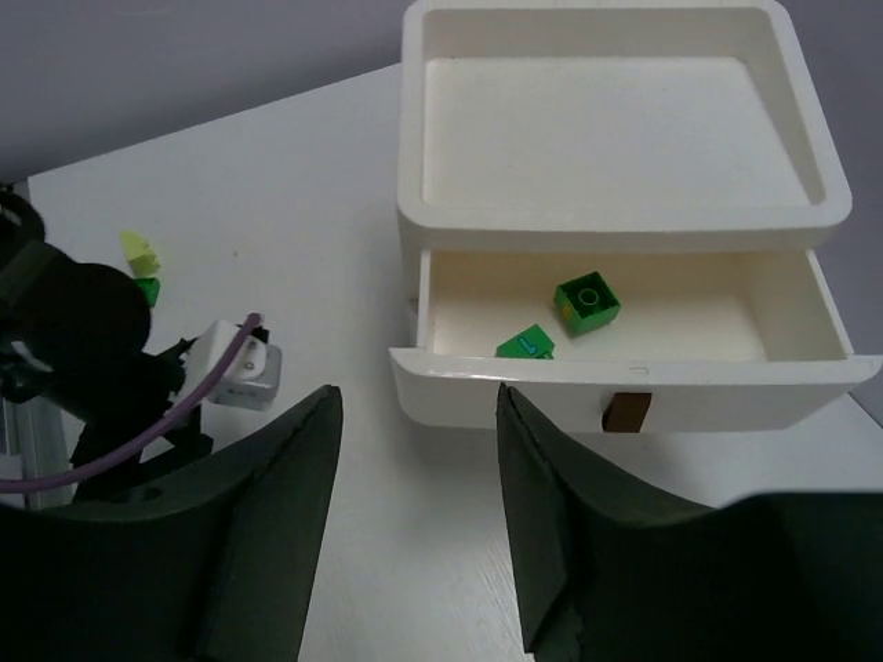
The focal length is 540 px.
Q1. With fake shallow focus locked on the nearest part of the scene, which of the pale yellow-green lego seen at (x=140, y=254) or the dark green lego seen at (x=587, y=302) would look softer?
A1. the pale yellow-green lego

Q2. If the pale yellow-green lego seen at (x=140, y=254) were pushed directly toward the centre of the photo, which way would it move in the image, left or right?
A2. right

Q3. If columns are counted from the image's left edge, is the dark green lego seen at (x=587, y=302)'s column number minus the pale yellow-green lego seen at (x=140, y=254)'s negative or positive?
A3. positive

